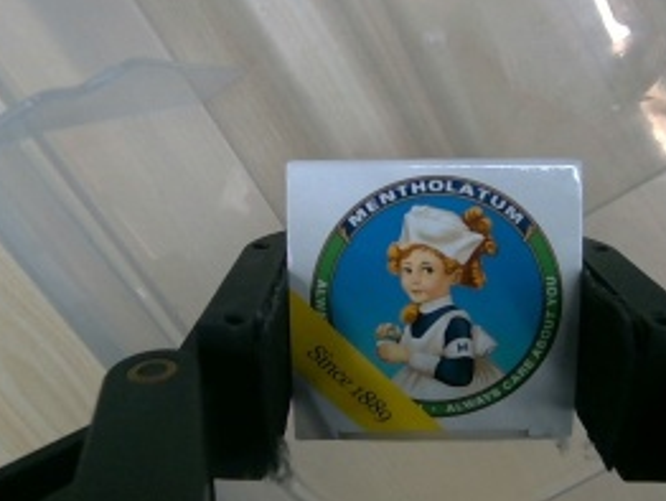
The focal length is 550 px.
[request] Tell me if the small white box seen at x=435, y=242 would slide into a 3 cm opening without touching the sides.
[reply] No.
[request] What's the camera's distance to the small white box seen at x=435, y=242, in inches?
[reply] 3.3
